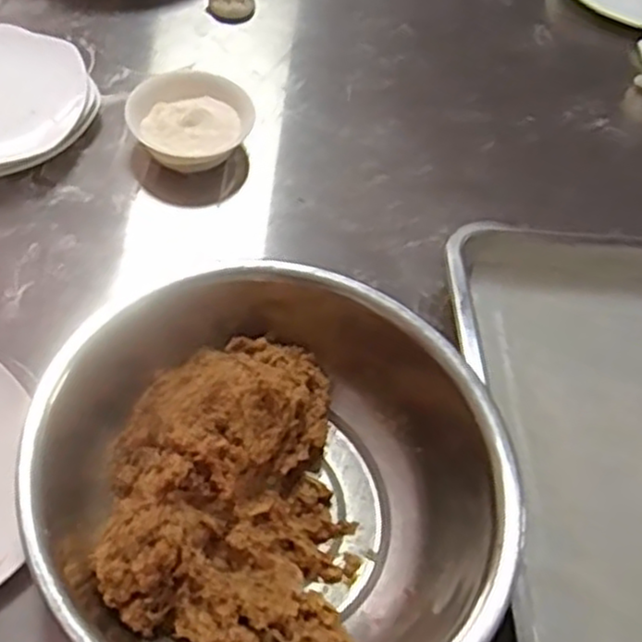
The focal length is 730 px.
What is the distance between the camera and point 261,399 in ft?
1.536

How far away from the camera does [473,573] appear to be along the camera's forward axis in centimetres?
42.7

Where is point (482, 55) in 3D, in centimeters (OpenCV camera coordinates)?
(16.4, -27.9, 79.9)

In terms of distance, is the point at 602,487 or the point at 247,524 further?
the point at 602,487

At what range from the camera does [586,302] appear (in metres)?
0.624

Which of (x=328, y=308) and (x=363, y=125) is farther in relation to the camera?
(x=363, y=125)

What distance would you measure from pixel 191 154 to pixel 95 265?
13.2 cm

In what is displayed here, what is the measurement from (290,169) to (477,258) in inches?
7.13

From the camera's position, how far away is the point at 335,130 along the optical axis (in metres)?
0.699

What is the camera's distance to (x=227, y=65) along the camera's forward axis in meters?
0.738

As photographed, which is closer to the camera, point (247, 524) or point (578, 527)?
point (247, 524)

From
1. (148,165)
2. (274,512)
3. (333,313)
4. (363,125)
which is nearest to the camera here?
(274,512)

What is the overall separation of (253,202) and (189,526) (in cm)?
31.4

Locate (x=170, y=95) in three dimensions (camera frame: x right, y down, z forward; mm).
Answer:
(-136, -204, 645)

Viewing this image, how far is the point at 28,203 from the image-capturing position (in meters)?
0.594

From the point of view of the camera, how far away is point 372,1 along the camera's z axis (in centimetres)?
81.6

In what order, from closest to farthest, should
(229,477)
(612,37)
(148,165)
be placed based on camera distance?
1. (229,477)
2. (148,165)
3. (612,37)

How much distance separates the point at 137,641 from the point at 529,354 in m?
0.357

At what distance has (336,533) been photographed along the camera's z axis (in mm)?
486

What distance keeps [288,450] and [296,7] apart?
53.4cm

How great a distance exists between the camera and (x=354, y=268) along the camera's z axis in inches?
24.32

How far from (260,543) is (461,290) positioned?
9.32 inches

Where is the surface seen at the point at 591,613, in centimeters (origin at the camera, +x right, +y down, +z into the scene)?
(16.4, 18.1, 49.7)
